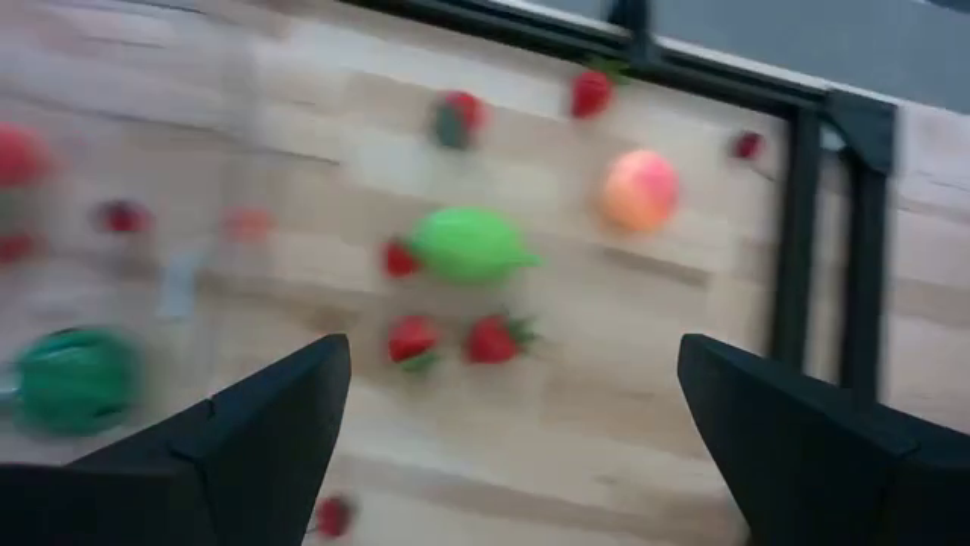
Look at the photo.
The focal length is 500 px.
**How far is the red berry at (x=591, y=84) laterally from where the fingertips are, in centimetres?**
6.8 cm right.

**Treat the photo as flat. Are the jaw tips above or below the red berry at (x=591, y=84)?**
Below.

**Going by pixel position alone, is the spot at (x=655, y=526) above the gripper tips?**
No.

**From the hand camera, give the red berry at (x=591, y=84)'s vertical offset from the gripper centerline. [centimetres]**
5.8 cm up.

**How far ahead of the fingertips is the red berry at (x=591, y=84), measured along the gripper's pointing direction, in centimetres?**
28.6 cm.

